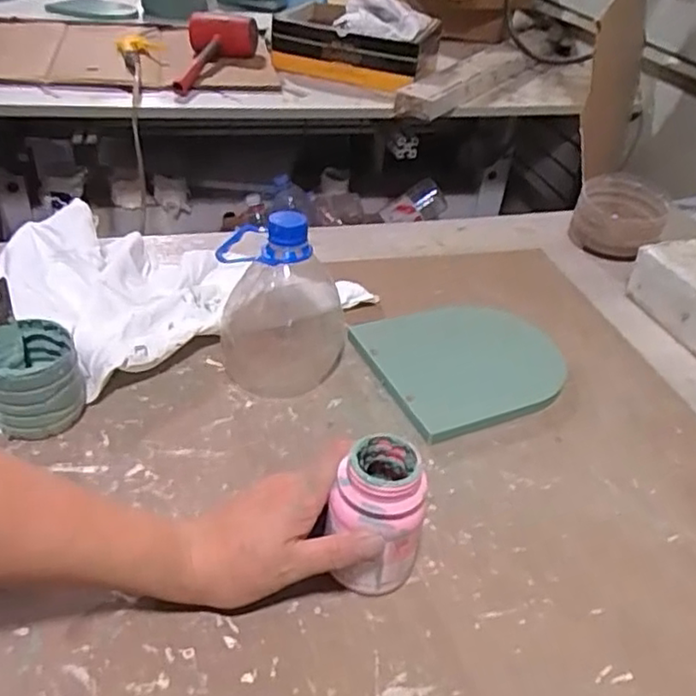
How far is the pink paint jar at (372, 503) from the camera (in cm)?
39.7
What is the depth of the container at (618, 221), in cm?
78.7
